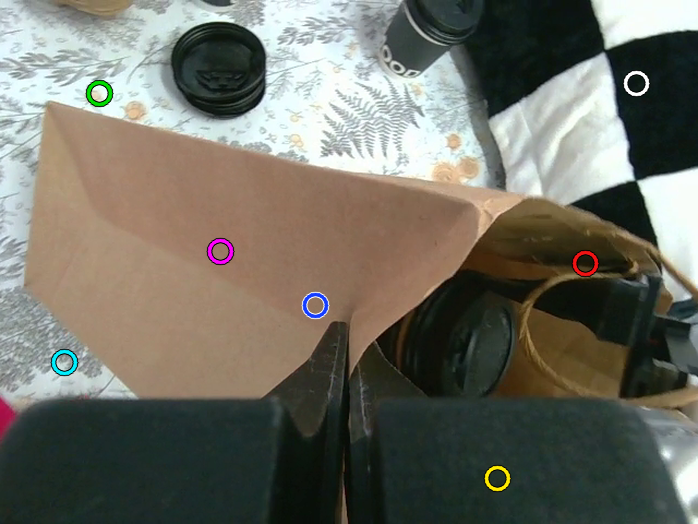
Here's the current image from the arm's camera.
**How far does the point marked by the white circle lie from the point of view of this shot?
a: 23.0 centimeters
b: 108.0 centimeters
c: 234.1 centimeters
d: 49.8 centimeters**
d: 49.8 centimeters

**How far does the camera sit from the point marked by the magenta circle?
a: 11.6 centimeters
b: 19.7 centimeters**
b: 19.7 centimeters

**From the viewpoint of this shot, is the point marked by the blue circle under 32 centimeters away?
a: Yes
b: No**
a: Yes

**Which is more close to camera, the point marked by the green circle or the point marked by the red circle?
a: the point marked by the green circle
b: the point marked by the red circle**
b: the point marked by the red circle

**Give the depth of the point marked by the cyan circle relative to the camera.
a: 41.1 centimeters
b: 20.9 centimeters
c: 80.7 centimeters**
a: 41.1 centimeters

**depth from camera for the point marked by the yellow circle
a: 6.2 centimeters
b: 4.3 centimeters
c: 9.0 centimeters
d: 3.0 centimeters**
d: 3.0 centimeters

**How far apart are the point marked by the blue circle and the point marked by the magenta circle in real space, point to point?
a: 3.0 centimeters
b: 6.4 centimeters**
b: 6.4 centimeters

